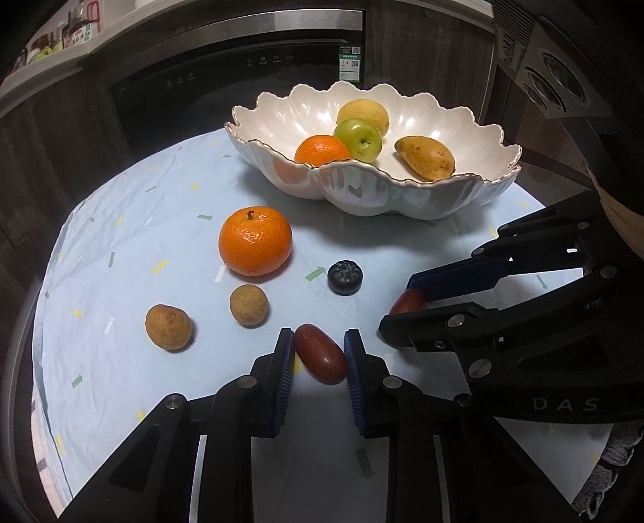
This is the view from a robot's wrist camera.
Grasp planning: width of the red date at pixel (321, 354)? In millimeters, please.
19 millimeters
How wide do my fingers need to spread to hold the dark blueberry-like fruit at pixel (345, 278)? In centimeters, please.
2.1 centimeters
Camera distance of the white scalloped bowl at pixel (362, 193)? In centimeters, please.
12.9 centimeters
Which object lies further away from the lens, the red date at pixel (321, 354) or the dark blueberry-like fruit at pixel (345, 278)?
the dark blueberry-like fruit
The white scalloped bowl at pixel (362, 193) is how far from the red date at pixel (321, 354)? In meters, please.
0.086 meters
